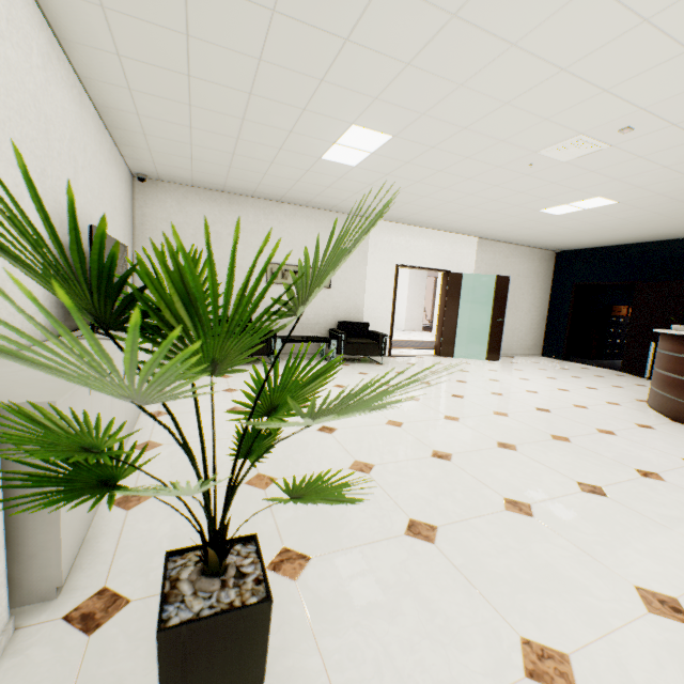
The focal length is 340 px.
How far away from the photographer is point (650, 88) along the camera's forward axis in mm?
2611

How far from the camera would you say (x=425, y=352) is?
30.0 ft

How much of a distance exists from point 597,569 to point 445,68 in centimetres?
333

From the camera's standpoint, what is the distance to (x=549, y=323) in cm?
980

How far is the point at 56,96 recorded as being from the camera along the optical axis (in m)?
2.55

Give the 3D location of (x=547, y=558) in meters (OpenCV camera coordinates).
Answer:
(1.06, 1.11, 1.76)

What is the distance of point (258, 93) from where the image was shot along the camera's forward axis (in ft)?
9.98

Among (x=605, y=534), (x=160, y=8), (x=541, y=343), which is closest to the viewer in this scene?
(x=605, y=534)

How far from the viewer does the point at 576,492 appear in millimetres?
2438

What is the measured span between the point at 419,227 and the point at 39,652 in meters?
8.12

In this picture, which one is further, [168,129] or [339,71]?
[168,129]

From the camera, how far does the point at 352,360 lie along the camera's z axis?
279 inches

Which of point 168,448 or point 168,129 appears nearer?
point 168,448

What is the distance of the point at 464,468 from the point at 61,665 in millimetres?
2436

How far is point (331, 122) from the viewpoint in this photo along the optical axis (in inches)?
136

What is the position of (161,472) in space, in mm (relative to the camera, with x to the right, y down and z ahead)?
(-1214, 882, 2305)

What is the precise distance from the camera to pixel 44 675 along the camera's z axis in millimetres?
1080

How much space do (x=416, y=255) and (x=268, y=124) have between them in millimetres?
4996

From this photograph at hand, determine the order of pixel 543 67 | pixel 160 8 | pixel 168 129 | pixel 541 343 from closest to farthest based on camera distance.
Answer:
pixel 160 8, pixel 543 67, pixel 168 129, pixel 541 343

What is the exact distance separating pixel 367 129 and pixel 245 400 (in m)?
3.23

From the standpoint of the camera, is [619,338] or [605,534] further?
[619,338]

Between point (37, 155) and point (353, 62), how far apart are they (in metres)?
2.29

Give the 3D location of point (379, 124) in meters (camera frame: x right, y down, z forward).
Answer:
(0.38, -2.18, 3.43)
